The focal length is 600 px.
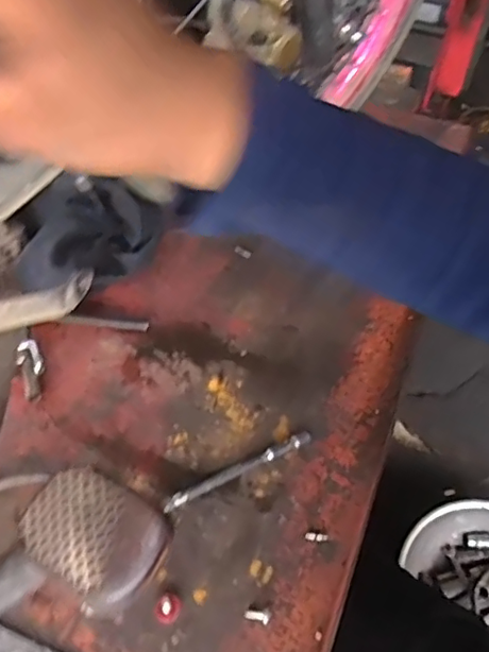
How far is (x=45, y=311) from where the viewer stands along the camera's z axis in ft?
1.09

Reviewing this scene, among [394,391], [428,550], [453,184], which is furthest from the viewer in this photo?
[428,550]

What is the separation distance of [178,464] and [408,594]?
29.6cm

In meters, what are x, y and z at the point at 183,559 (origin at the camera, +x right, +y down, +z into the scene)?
(-0.051, 0.196, 0.508)

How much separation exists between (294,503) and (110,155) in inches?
15.82

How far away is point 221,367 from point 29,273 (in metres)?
0.23

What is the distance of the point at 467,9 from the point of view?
5.458 ft

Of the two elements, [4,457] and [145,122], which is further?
[4,457]

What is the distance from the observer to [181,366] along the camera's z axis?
0.64m

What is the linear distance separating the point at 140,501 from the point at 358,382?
440 millimetres

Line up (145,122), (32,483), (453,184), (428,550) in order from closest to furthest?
(145,122) → (453,184) → (32,483) → (428,550)

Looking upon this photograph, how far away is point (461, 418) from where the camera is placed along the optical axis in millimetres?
1110

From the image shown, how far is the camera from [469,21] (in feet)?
5.73

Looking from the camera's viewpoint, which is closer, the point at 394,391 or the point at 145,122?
the point at 145,122

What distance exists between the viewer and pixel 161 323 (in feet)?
2.24

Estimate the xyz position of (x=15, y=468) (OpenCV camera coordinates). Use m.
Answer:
(-0.210, 0.132, 0.566)

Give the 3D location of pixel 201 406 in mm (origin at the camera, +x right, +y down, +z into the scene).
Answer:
(-43, 81, 612)

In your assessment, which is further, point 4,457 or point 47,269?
point 47,269

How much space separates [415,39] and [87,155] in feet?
5.72

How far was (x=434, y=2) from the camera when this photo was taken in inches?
65.44

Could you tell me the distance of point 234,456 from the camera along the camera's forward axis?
565 millimetres

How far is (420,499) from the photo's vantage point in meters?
1.12

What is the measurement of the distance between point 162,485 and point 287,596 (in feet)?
0.48
